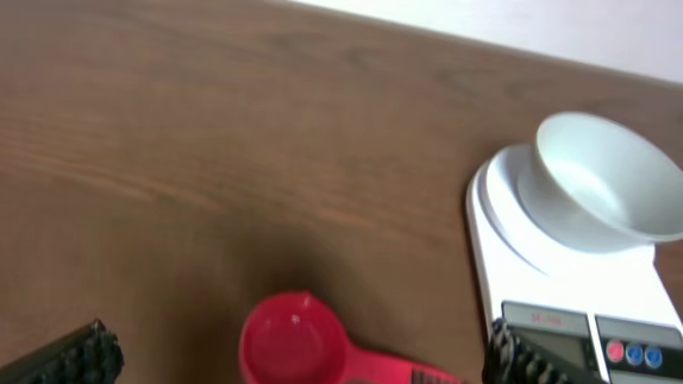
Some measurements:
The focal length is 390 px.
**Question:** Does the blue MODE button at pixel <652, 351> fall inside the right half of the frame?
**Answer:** yes

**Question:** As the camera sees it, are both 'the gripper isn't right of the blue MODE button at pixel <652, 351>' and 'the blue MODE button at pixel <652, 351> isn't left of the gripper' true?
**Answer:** yes

